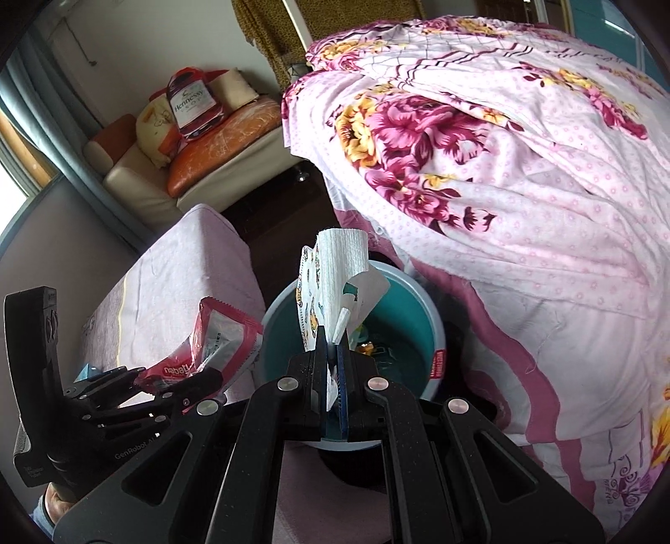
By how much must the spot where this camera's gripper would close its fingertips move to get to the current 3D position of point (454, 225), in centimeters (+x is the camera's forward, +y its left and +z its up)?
(8.1, -11.1, 7.7)

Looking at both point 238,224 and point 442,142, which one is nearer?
point 442,142

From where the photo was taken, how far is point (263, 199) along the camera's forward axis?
1.339 meters

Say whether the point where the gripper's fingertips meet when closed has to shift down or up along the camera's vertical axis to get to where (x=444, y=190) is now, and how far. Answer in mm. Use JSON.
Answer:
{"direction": "up", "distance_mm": 102}

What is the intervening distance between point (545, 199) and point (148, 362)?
495mm

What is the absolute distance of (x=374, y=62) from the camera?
0.369 m

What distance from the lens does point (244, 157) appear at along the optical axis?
1003 mm

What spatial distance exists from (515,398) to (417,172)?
0.989ft

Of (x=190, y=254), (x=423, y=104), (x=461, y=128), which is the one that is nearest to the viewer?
(x=461, y=128)

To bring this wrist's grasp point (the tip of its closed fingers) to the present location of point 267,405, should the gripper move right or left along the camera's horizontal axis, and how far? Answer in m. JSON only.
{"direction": "left", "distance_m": 0.020}

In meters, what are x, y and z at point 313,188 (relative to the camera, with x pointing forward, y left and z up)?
(1.249, 0.088, 0.408)

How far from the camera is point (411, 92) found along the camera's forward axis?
30.1 cm

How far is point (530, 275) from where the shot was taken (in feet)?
0.488

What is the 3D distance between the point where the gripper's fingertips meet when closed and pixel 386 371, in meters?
0.262

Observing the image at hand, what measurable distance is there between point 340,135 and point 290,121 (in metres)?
0.287

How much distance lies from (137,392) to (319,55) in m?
0.797

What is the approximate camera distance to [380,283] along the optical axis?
129 mm

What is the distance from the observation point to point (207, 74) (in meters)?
1.071

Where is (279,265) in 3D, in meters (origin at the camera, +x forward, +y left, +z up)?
(1.082, 0.219, 0.022)

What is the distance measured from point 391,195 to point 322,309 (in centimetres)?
18.8

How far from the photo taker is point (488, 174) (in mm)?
184

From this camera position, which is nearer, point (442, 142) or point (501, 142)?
point (501, 142)

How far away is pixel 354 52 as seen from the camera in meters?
0.435

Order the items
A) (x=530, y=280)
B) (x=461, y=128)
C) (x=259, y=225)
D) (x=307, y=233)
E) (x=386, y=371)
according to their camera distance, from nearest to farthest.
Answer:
(x=530, y=280), (x=461, y=128), (x=386, y=371), (x=307, y=233), (x=259, y=225)

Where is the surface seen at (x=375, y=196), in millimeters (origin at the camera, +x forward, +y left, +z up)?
(359, -66, 107)

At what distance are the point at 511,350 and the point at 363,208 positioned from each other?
290 millimetres

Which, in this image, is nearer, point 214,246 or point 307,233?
point 214,246
